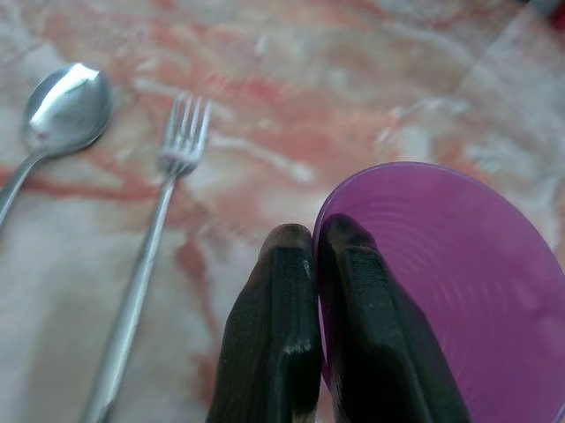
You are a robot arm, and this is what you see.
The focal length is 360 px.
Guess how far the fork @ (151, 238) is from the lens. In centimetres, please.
17.8 centimetres
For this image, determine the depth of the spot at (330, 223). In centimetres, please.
9.5 centimetres
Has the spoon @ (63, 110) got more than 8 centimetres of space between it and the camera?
yes
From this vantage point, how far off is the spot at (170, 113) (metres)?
0.233 metres
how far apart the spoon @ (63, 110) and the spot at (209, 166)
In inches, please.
3.2 inches
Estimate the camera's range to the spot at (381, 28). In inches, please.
16.8 inches
